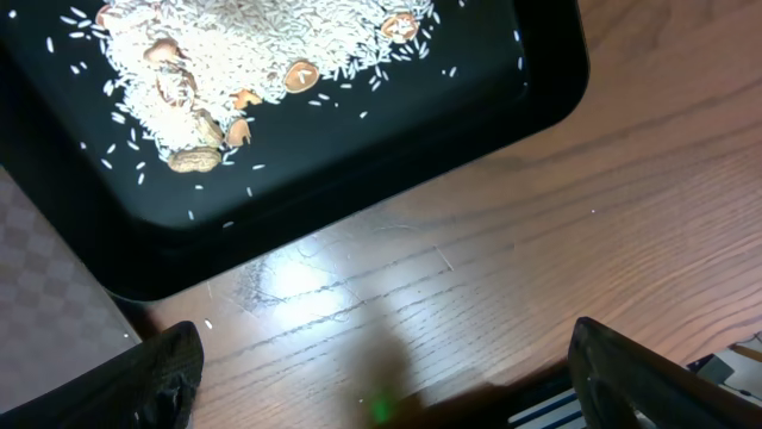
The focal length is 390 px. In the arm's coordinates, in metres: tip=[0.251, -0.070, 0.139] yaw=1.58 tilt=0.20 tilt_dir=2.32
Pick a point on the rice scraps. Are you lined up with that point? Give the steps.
Rice scraps: pixel (238, 48)
Where the gripper would land: (345, 216)
Gap right in the picture: about -0.052 m
Gap up in the picture: about 0.084 m
Picture right, in the arm's axes = (cos(yaw), sin(yaw)) = (cos(1.58), sin(1.58)) = (-0.009, 1.000)
Picture up, in the arm's axes = (-sin(yaw), cos(yaw)) = (-1.000, -0.009)
Move = gap right * picture right + gap up * picture up = -0.052 * (-0.009, 1.000) + 0.084 * (-1.000, -0.009) = (-0.084, -0.053) m
New position = tip + move = (0.251, -0.070) + (-0.084, -0.053) = (0.167, -0.123) m
Distance to move = sqrt((-0.084)^2 + (-0.053)^2) = 0.099 m
Lined up (within 0.02 m)? 0.099 >= 0.02, so no
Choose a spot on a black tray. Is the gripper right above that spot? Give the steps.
Black tray: pixel (478, 107)
Where the gripper would land: (345, 216)
Gap right in the picture: about 0.082 m
Gap up in the picture: about 0.054 m
Picture right, in the arm's axes = (cos(yaw), sin(yaw)) = (cos(1.58), sin(1.58)) = (-0.009, 1.000)
Picture up, in the arm's axes = (-sin(yaw), cos(yaw)) = (-1.000, -0.009)
Move = gap right * picture right + gap up * picture up = 0.082 * (-0.009, 1.000) + 0.054 * (-1.000, -0.009) = (-0.055, 0.082) m
New position = tip + move = (0.251, -0.070) + (-0.055, 0.082) = (0.196, 0.012) m
Distance to move = sqrt((-0.055)^2 + 0.082^2) = 0.099 m
Lined up (within 0.02 m)? 0.099 >= 0.02, so no
